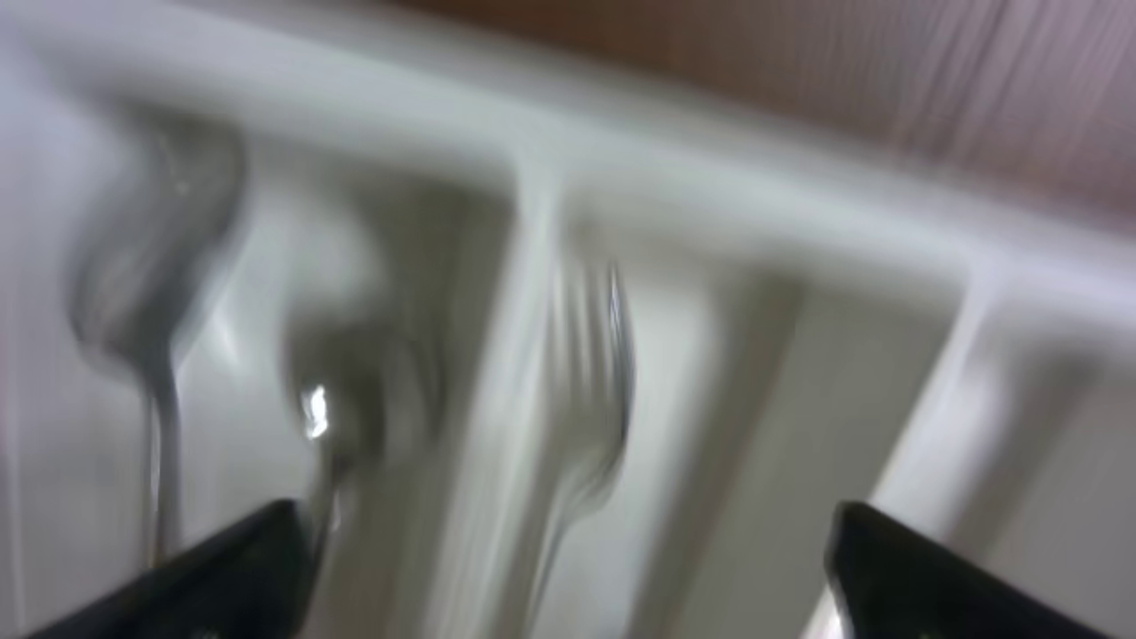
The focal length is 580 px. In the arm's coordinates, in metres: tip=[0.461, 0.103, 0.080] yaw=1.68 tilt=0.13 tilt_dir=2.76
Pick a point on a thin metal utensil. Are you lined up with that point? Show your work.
Thin metal utensil: at (593, 348)
Where the gripper would land: (547, 345)
Error right in the image ≈ 0.015 m
Error up in the image ≈ -0.001 m
Image right, in the arm's axes = (cos(yaw), sin(yaw)) = (cos(1.68), sin(1.68)) = (-0.109, 0.994)
Image up, in the arm's axes = (-sin(yaw), cos(yaw)) = (-0.994, -0.109)
Move = error right × image right + error up × image up = 0.015 × (-0.109, 0.994) + (-0.001) × (-0.994, -0.109) = (-0.001, 0.015) m
Goal = tip + move = (0.461, 0.103) + (-0.001, 0.015) = (0.460, 0.118) m
Length of the move = √((-0.001)² + 0.015²) = 0.015 m
Lined up (within 0.02 m)? 0.015 < 0.02, so yes
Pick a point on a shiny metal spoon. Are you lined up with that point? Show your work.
Shiny metal spoon: at (148, 249)
Where the gripper would land: (547, 345)
Error right in the image ≈ -0.105 m
Error up in the image ≈ 0.033 m
Image right, in the arm's axes = (cos(yaw), sin(yaw)) = (cos(1.68), sin(1.68)) = (-0.109, 0.994)
Image up, in the arm's axes = (-sin(yaw), cos(yaw)) = (-0.994, -0.109)
Move = error right × image right + error up × image up = -0.105 × (-0.109, 0.994) + 0.033 × (-0.994, -0.109) = (-0.021, -0.108) m
Goal = tip + move = (0.461, 0.103) + (-0.021, -0.108) = (0.440, -0.005) m
Length of the move = √((-0.021)² + (-0.108)²) = 0.110 m
Lined up (within 0.02 m)? 0.110 ≥ 0.02, so no
